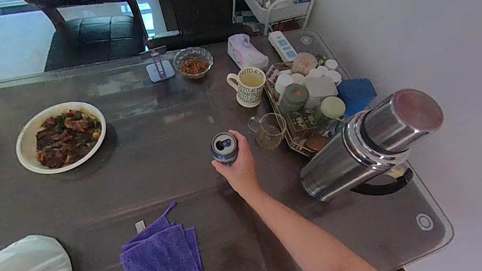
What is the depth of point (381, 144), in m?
0.412
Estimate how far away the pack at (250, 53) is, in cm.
79.3
